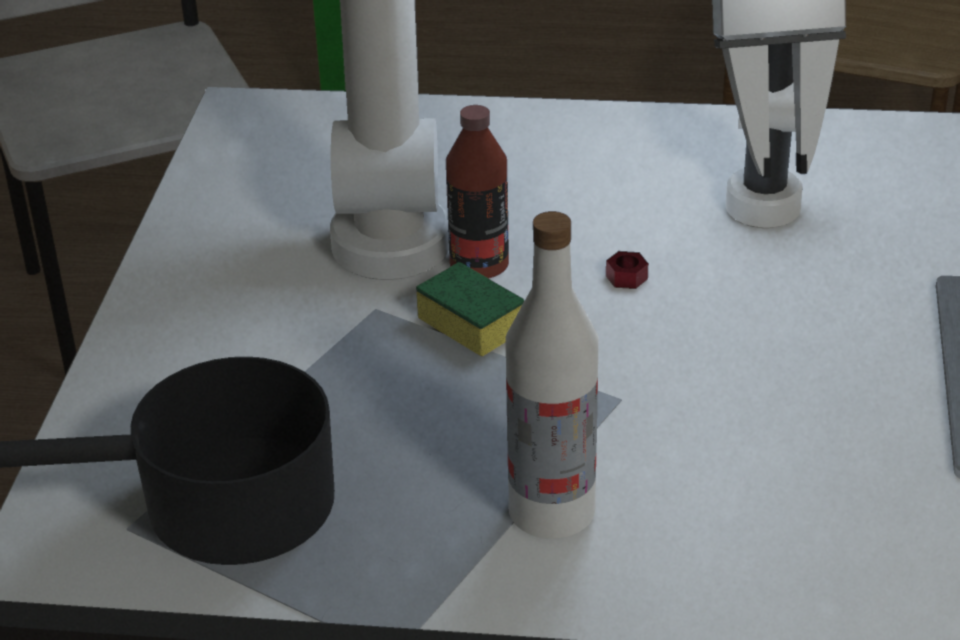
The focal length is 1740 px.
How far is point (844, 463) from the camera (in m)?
1.57
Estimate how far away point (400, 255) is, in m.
1.80
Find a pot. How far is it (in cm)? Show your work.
Pixel: (220, 443)
Endpoints: (147, 392), (215, 563)
Apparent span = √((215 - 147)² + (563 - 392)²) = 184 px
True span ≈ 16.5 cm
Distance = focal length × true span / apparent span = 1740 × 16.5 / 184 = 156.0 cm
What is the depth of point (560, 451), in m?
1.44
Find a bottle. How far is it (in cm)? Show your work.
Pixel: (552, 394)
Endpoints: (506, 374), (597, 374)
Apparent span = 597 - 506 = 91 px
True span ≈ 7.4 cm
Distance = focal length × true span / apparent span = 1740 × 7.4 / 91 = 141.5 cm
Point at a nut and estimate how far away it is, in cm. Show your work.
Pixel: (627, 269)
Endpoints: (606, 270), (648, 270)
Apparent span = 648 - 606 = 42 px
True span ≈ 4.3 cm
Distance = focal length × true span / apparent span = 1740 × 4.3 / 42 = 178.1 cm
